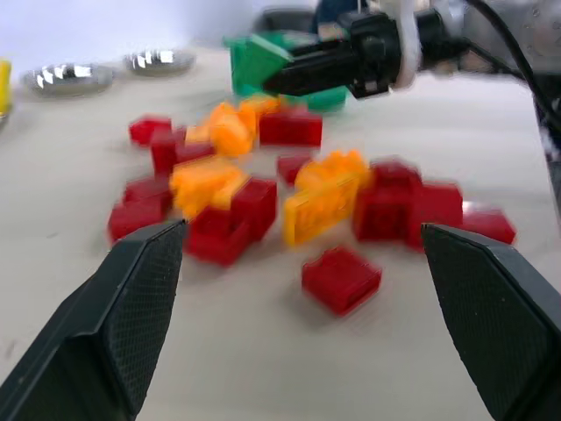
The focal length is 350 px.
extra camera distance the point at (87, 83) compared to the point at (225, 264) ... 0.292 m.
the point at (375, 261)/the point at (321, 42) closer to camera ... The point at (375, 261).
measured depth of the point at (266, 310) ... 0.195 m.
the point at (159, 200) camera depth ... 0.238 m.
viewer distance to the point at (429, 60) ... 0.269 m.
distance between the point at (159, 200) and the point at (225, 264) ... 0.067 m.
